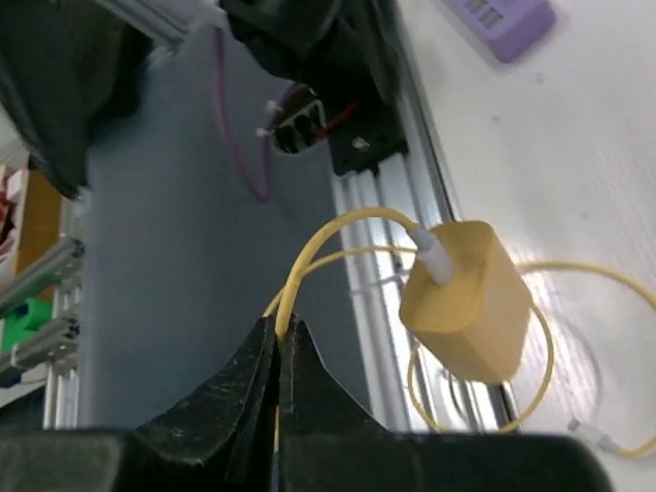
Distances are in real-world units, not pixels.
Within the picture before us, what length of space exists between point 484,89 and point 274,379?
1.263 feet

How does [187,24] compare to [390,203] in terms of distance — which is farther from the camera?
[187,24]

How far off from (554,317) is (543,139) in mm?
126

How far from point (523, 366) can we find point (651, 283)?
87 millimetres

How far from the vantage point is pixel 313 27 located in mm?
419

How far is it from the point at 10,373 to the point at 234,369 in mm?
825

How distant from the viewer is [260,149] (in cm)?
58.2

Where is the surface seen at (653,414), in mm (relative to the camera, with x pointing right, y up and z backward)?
(176, -91, -301)

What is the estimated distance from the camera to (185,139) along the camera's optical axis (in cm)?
68.6

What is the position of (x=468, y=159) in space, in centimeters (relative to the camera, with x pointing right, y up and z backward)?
(10.6, 6.6, -42.4)

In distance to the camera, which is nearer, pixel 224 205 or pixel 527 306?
pixel 527 306

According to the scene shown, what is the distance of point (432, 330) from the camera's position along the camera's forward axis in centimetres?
17.4

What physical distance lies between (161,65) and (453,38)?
48.1 cm

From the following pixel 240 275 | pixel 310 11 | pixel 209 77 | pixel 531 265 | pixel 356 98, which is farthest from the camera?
pixel 209 77

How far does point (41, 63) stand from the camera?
132 millimetres

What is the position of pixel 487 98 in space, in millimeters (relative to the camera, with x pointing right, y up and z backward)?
(122, 113, -430)

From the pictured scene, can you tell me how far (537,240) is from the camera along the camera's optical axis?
371mm

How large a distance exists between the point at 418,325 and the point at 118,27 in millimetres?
807

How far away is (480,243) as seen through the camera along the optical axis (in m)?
0.180

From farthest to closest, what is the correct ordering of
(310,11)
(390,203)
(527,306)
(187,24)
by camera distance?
(187,24) > (390,203) > (310,11) > (527,306)

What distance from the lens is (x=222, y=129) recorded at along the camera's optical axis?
63.9cm

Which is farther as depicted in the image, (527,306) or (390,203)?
(390,203)

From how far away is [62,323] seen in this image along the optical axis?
70.9 cm
